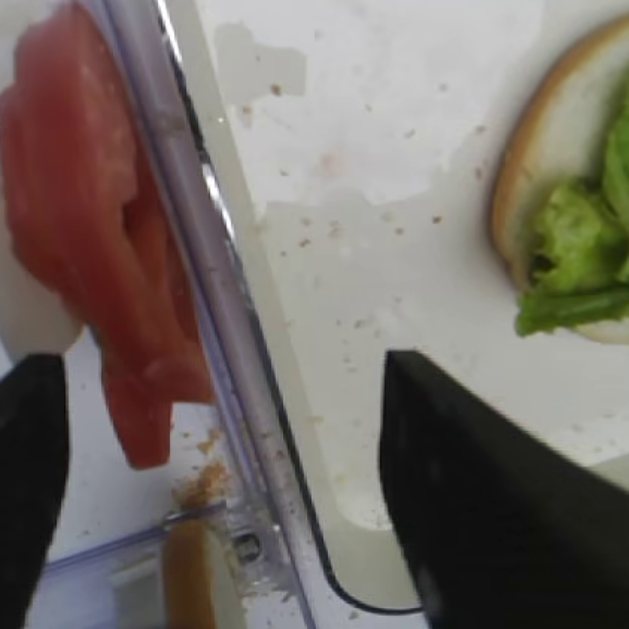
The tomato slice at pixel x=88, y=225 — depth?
13.0 cm.
